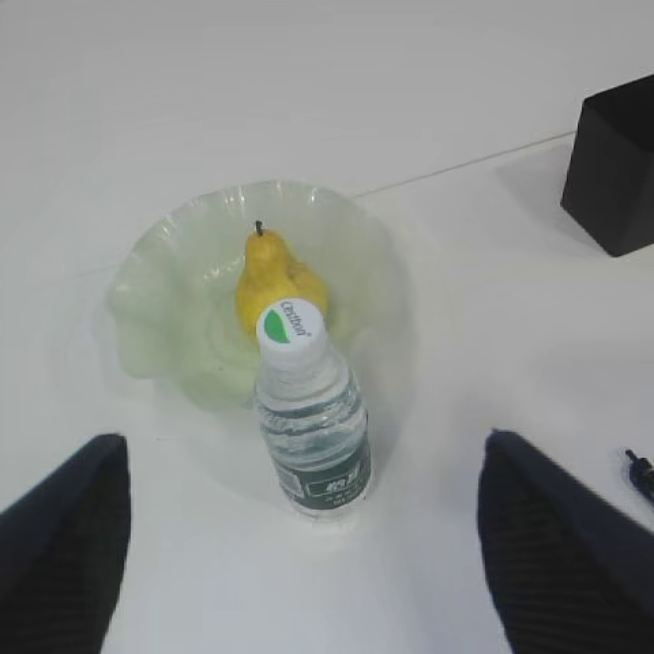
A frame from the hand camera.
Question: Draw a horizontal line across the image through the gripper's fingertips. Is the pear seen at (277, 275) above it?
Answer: Yes.

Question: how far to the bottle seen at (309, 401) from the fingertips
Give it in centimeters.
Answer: Approximately 21 cm.

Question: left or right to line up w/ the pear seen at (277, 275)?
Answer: Left.

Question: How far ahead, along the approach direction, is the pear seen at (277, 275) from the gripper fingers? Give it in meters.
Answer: Approximately 0.35 m.

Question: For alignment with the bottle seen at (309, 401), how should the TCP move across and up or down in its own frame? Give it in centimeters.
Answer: 1 cm right, 9 cm down.

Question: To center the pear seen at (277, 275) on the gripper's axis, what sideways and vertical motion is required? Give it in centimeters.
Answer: 1 cm left, 8 cm down.

